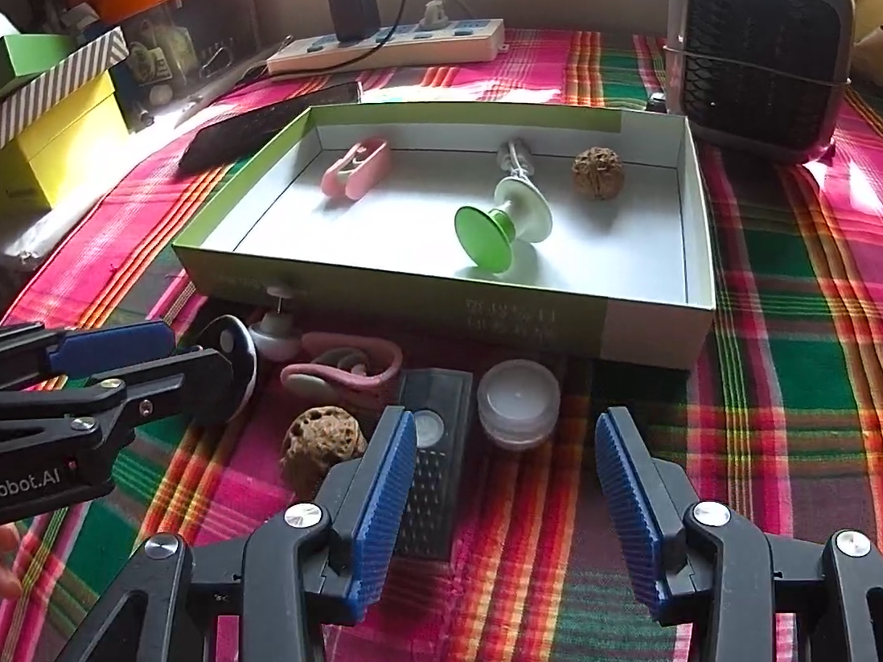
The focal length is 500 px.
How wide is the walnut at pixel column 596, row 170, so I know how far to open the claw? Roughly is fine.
1 inch
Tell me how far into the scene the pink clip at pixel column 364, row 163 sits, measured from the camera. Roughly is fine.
Roughly 11 inches from the viewpoint.
